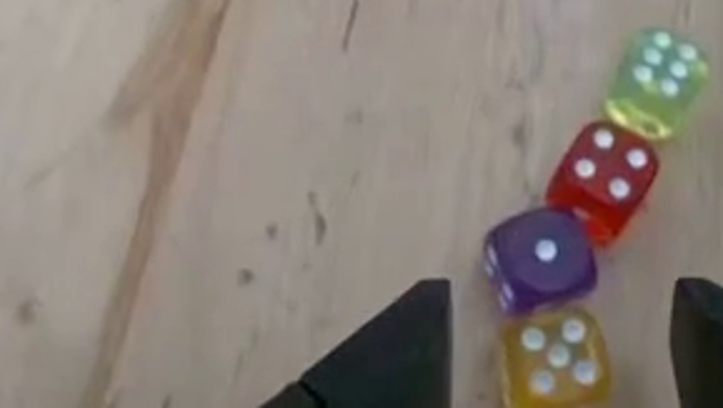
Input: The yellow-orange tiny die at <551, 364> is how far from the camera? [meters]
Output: about 0.115 m
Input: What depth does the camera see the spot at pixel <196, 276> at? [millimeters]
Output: about 132 mm
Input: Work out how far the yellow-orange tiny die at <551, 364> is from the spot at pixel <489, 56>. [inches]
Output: about 2.3 in
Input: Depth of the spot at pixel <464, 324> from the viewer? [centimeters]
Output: about 12.7 cm
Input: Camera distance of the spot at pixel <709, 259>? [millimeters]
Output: about 129 mm
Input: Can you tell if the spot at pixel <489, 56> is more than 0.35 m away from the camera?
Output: no
